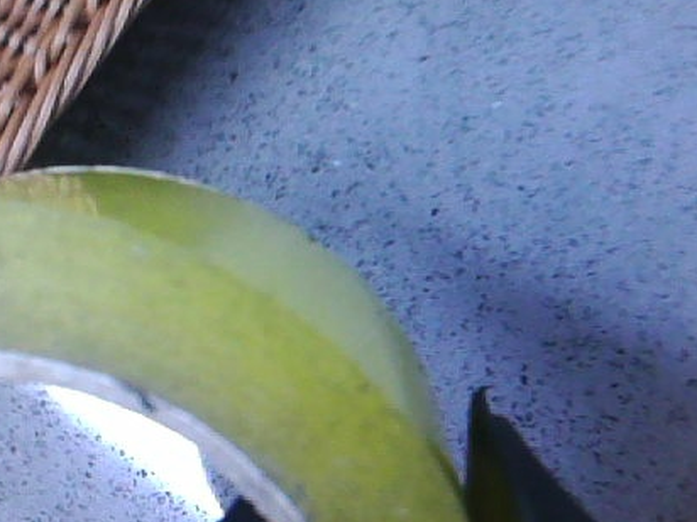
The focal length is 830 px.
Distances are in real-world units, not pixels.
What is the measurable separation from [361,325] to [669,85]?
20.9cm

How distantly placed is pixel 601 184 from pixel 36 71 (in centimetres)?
17.2

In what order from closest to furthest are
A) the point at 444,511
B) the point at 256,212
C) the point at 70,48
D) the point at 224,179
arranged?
the point at 444,511, the point at 256,212, the point at 70,48, the point at 224,179

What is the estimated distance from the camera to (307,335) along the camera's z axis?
0.08 metres

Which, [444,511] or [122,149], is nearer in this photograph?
[444,511]

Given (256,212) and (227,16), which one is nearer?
(256,212)

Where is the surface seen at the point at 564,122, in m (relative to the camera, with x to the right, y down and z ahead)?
(0.071, -0.046, 0.273)

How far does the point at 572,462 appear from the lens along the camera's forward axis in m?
0.26

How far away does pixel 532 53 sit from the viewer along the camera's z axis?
277mm

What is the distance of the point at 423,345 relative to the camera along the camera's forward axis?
0.26m

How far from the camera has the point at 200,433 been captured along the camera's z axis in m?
0.08

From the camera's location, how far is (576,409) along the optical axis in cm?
25.8

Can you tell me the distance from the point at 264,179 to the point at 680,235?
0.447 feet

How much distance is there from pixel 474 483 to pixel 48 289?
0.05m

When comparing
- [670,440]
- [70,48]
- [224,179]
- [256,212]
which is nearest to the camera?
[256,212]

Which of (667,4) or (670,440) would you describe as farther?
(667,4)

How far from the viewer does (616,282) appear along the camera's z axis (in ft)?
0.86

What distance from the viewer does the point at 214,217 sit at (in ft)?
0.34

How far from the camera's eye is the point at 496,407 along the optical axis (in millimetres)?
260

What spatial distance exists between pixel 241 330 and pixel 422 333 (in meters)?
0.19

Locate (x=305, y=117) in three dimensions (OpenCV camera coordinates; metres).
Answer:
(-0.014, -0.048, 0.279)

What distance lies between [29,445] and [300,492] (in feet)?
0.70

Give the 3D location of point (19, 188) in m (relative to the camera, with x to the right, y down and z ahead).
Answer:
(-0.035, -0.008, 0.090)
